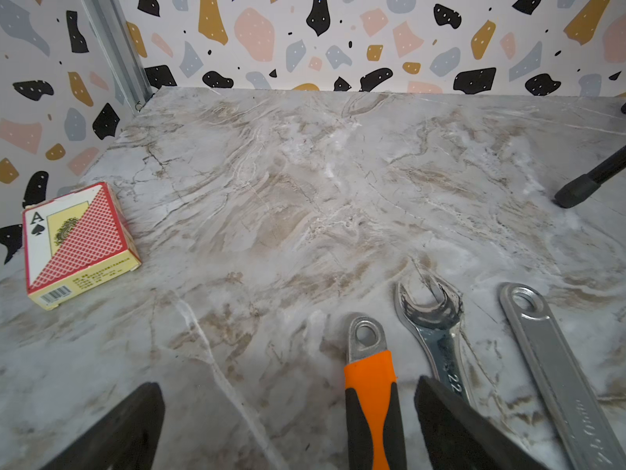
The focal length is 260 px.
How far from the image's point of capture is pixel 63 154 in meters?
0.293

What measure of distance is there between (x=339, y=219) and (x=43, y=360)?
0.224m

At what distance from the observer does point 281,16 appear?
0.366 metres

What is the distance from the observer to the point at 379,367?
0.485 feet

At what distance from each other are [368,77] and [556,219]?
300 mm

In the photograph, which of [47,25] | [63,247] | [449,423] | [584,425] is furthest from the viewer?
[47,25]

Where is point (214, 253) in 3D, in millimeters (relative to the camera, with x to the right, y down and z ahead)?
(-79, 14, 203)

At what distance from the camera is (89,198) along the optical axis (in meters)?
0.204

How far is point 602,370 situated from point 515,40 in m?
0.398

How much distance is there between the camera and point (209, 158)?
0.282 meters

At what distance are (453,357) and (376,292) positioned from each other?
0.185 feet

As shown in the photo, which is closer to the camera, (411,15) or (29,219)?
(29,219)

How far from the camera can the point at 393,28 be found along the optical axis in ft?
1.238

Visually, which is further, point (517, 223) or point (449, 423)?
point (517, 223)

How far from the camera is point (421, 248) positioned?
0.219 m

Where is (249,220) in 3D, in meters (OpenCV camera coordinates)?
(-0.056, -0.011, 0.227)

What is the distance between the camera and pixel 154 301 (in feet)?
0.572

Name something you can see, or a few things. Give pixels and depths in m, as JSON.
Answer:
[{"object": "orange-handled wrench", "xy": [370, 382], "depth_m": 0.143}, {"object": "table", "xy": [285, 183], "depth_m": 0.262}]
